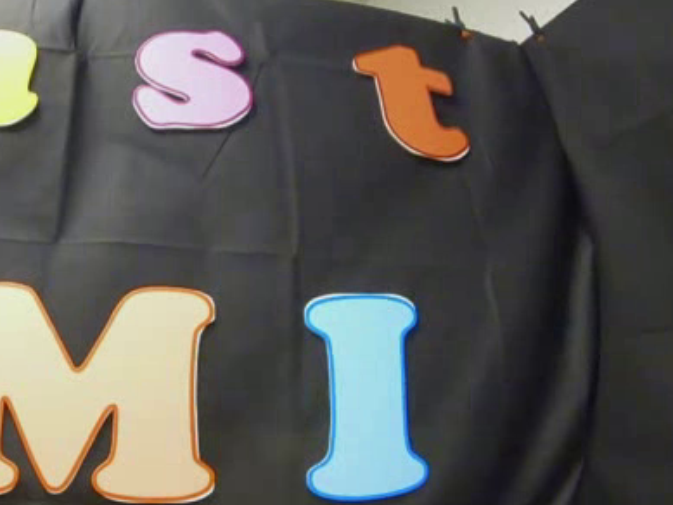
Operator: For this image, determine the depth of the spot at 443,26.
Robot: Looks like 114.7 centimetres.
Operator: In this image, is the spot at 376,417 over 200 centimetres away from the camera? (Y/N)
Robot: N
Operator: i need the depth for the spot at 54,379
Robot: It's 56.5 centimetres away.
